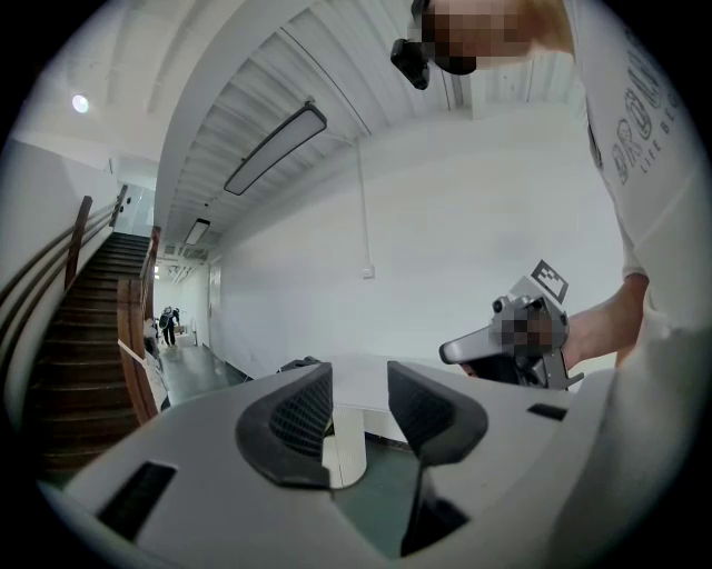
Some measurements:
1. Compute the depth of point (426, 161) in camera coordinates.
100.5cm
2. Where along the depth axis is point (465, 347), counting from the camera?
16.4cm
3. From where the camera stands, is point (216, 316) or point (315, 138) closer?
point (315, 138)
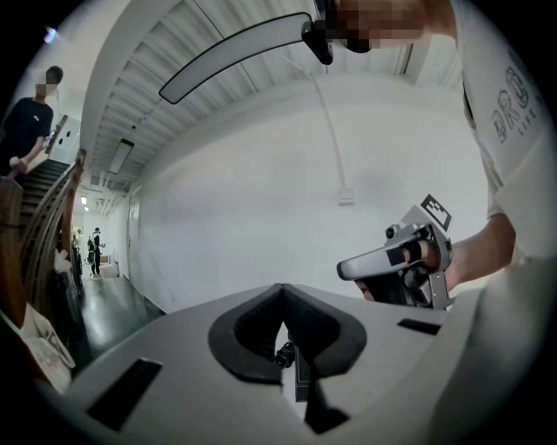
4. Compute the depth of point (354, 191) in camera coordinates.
68.7cm
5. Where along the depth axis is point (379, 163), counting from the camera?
64.9cm
